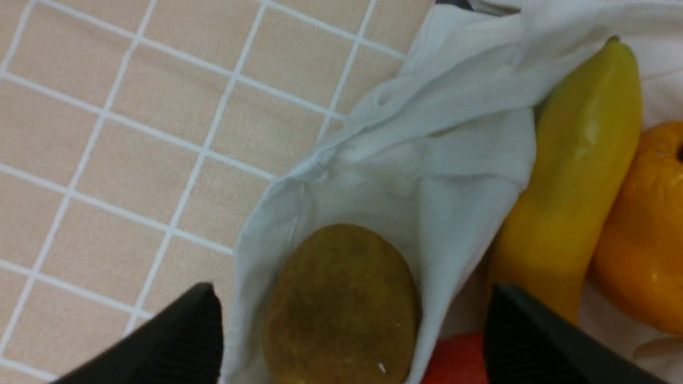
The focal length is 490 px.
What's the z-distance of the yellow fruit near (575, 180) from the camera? I'd say 15.9 cm.
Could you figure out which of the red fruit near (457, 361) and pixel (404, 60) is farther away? Pixel (404, 60), I'd say.
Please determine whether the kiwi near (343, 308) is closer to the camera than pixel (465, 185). yes
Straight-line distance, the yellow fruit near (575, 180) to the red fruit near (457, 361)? That's roughly 7.0 cm.
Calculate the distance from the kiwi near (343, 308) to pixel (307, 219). I get 7.0 cm.
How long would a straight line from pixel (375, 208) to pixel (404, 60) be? Roughly 7.9 cm in a straight line.
